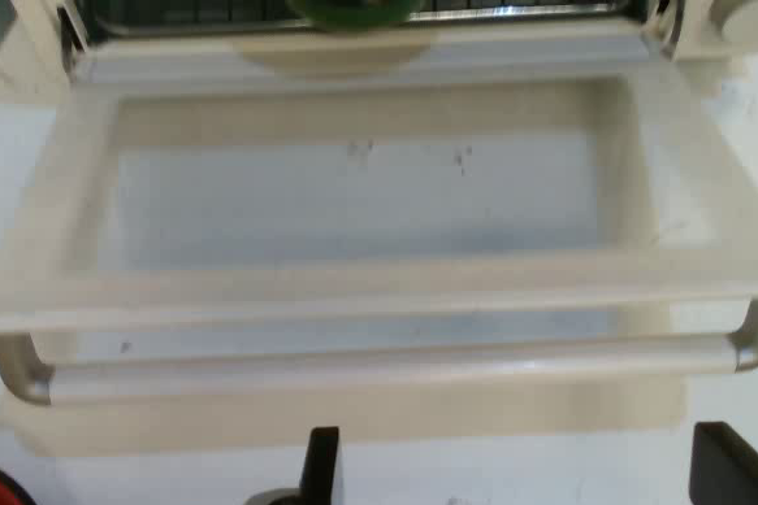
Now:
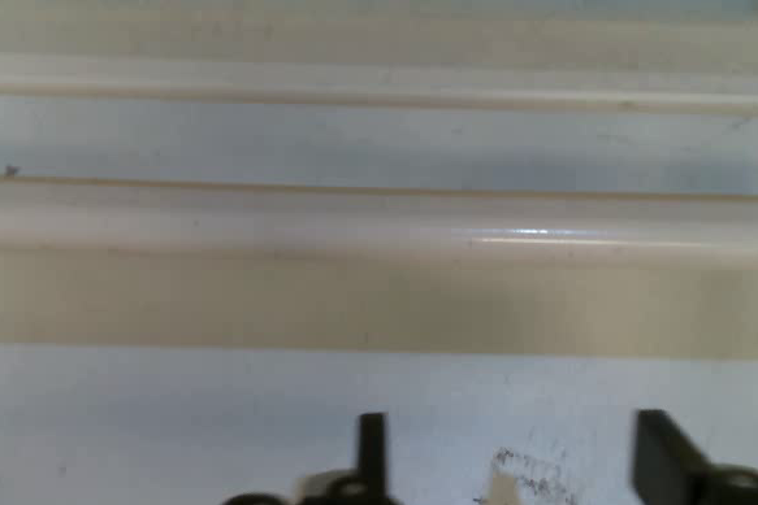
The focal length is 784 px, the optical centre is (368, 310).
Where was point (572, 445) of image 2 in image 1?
[495, 493]
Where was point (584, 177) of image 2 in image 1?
[494, 320]
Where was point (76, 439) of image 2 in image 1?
out of view
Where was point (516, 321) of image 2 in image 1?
[456, 416]
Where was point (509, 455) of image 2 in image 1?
[455, 501]
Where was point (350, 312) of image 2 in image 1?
[351, 417]
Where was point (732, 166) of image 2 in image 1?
[588, 308]
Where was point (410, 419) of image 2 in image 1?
[392, 483]
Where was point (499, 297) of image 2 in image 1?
[445, 401]
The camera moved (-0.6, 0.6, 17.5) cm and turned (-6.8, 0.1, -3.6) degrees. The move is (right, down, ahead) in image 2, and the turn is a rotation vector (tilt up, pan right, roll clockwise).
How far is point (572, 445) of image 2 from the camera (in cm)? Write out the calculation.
In image 1: (495, 493)
Lens distortion: small
Without the rotation = (495, 493) rotated by (6.8, -0.1, 3.6) degrees = (482, 404)
Shift in x = 482 - 572 = -90 px
Pixels from centre = 482 - 368 = 114 px
Depth = (focal length * move right - pixels from centre * move ahead) / shift = (784 * (-0.6) - 114 * 17.5) / (-90) = (-470.4 - 1995) / (-90) = -2465.4 / (-90) = 27.4 cm
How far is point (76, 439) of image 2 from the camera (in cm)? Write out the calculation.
In image 1: out of view, so can't triangulate
Depth: about 27.9 cm
